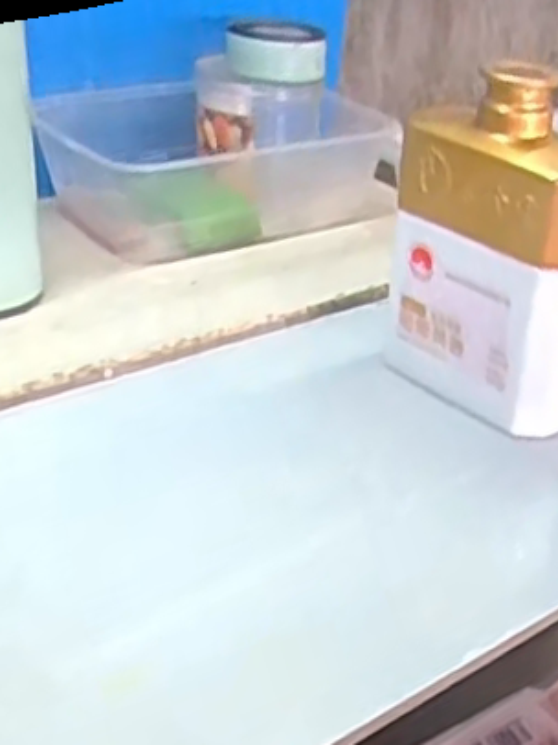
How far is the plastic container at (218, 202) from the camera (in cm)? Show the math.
Edge pixels: (51, 183), (396, 151)
Actual span ≈ 22.7 cm
Span in the image = √((396 − 51)² + (183 − 151)²) = 346 px
Focal length ≈ 1080 px
Depth = focal length × actual span ÷ span in the image = 1080 × 22.7 ÷ 346 = 70.9 cm
